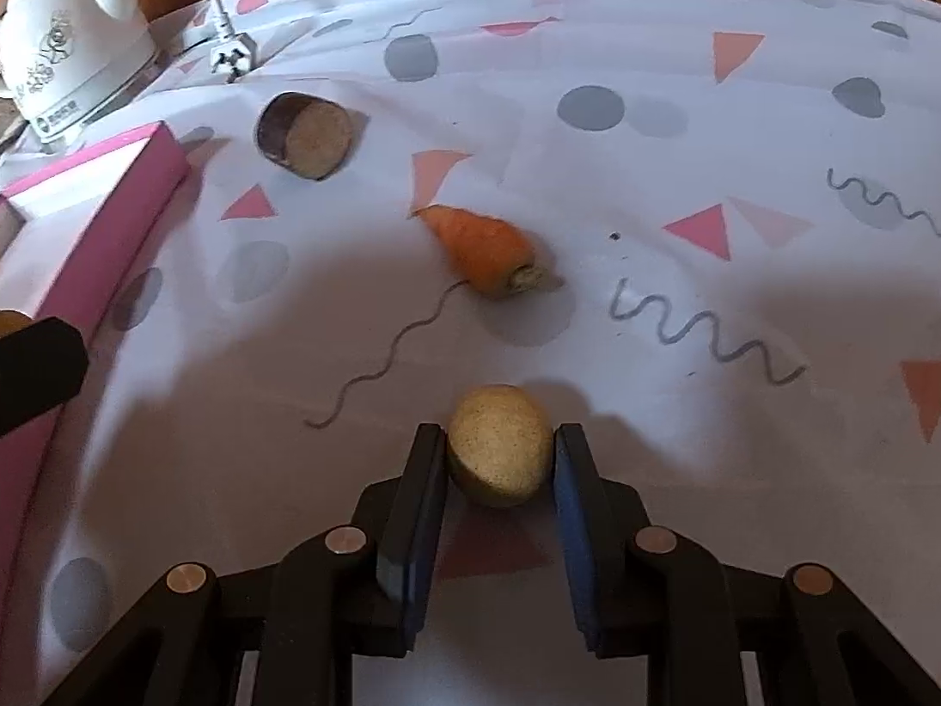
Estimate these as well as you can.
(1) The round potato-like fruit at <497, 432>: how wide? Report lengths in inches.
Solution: 0.9 in
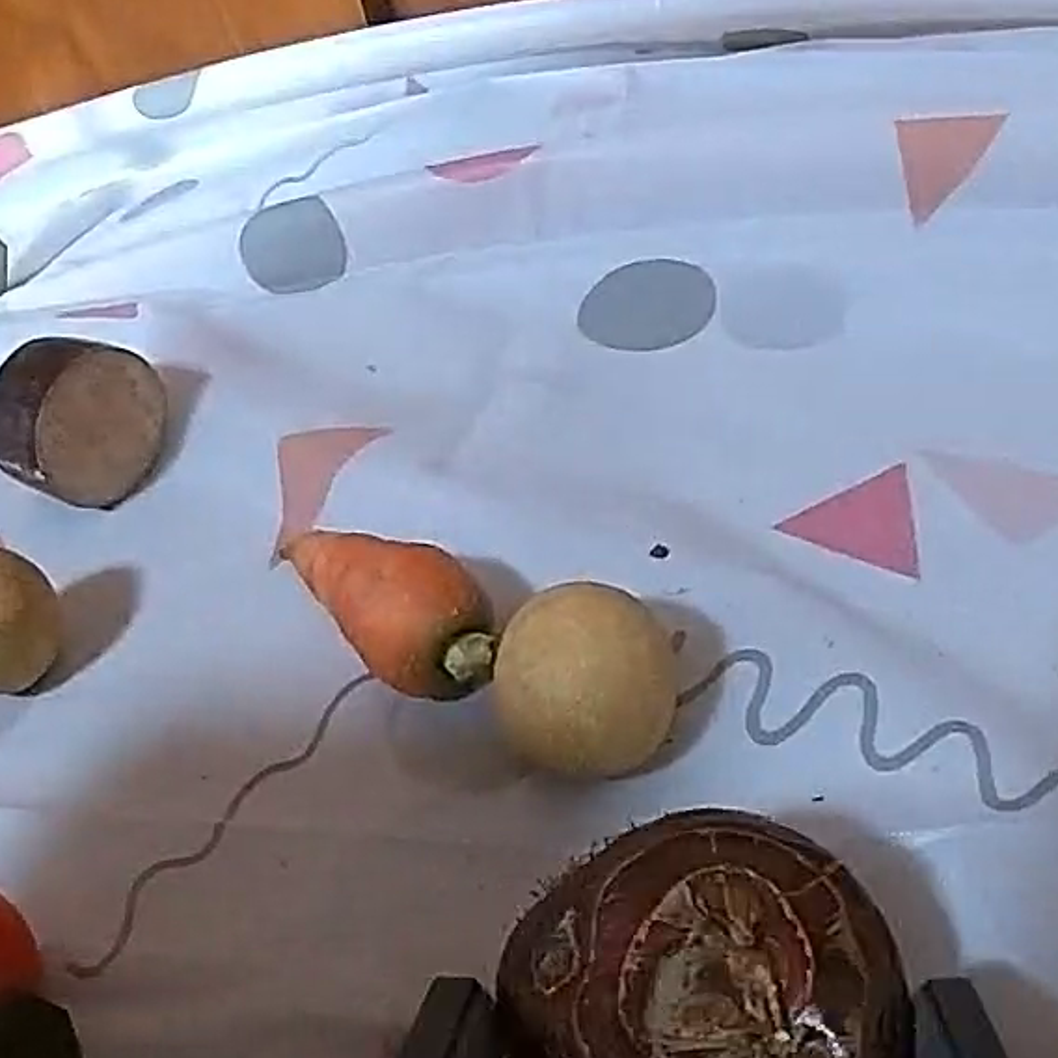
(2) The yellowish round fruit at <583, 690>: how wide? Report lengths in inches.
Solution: 1.0 in
